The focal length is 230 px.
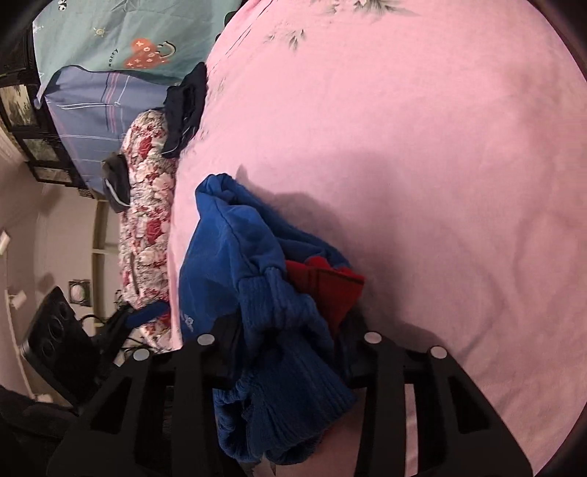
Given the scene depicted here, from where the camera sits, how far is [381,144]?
0.106 m

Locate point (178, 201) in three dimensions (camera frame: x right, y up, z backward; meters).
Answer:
(-0.298, 0.100, -0.539)

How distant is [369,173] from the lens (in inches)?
4.42

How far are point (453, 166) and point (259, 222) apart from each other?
0.109 metres

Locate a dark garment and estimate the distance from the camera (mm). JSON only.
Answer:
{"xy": [185, 106], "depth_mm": 452}

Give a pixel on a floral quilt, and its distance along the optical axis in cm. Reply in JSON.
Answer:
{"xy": [146, 219], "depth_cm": 57.7}

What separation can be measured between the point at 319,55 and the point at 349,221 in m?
0.151

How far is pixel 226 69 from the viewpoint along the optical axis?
1.103 feet

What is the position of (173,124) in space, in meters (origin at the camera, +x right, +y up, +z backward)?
(-0.324, 0.318, -0.506)

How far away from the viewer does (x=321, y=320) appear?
0.285 feet

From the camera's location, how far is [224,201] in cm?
19.4

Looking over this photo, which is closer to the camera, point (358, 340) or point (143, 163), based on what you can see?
point (358, 340)

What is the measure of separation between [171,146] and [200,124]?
174 millimetres

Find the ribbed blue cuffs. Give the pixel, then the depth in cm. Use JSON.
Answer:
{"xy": [289, 367], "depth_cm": 7.5}

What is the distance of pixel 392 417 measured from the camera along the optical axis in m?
0.042

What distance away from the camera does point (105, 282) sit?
1.740 m

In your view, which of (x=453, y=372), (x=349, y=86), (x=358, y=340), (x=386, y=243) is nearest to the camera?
(x=453, y=372)

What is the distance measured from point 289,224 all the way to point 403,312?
0.296 ft

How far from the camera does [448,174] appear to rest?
0.255 feet
